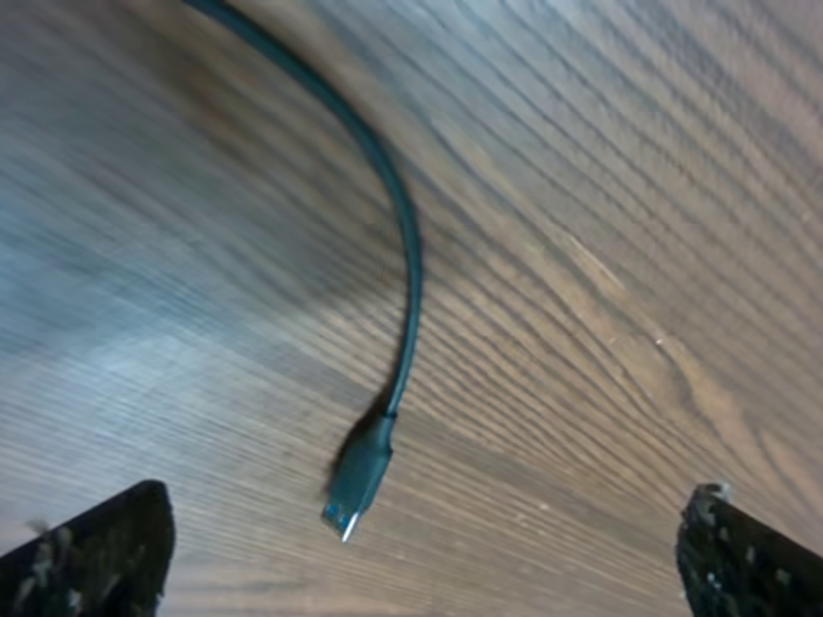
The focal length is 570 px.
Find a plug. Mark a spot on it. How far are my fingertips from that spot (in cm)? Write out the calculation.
Where the fingertips would meet: pixel (427, 516), depth ≈ 9.5 cm
Plug: pixel (367, 451), depth ≈ 17.6 cm
Ahead = object depth − fingertip depth = 17.6 − 9.5 = 8.1 cm
Right of the fingertips ≈ -1.9 cm
Down from the fingertips ≈ 0.9 cm
Total distance = √(ahead² + right² + down²) = √(8.1² + (-1.9)² + 0.9²) = 8.4 cm
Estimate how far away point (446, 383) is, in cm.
18.0
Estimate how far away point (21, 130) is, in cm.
11.0
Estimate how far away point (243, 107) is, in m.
0.118
